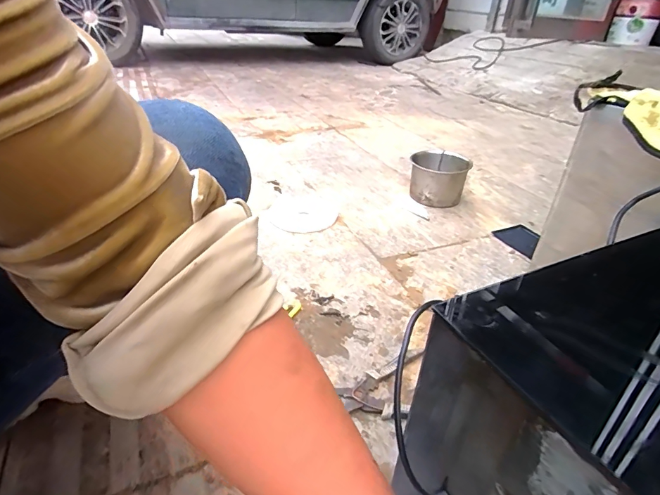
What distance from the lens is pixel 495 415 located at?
36.3cm

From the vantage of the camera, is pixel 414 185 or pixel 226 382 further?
pixel 414 185

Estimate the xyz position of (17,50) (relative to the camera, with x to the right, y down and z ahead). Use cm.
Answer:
(-11.5, -7.2, 14.9)

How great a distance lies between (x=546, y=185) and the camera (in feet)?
4.262

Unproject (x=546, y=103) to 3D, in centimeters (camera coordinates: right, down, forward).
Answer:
(122.7, -81.6, 230.8)

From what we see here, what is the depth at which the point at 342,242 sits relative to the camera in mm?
909

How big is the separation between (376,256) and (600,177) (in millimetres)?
421

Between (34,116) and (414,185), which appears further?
(414,185)

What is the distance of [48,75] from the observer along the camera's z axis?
0.518 feet

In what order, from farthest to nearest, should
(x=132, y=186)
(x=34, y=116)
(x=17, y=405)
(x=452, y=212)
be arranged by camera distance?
1. (x=452, y=212)
2. (x=17, y=405)
3. (x=132, y=186)
4. (x=34, y=116)

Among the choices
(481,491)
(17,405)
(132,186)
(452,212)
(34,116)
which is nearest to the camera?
(34,116)

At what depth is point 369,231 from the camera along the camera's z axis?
961mm

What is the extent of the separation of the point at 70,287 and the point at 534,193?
4.294ft

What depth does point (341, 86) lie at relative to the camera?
2.384 metres

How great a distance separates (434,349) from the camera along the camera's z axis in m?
0.302

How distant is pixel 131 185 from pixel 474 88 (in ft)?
8.989

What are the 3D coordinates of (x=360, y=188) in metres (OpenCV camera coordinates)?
(0.088, -0.168, 1.167)

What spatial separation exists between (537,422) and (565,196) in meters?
0.520

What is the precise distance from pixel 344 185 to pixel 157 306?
1028 mm

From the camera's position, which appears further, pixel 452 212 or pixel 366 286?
pixel 452 212

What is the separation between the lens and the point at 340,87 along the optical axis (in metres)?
2.353

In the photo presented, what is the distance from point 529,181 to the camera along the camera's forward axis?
4.299 feet

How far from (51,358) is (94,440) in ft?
0.798
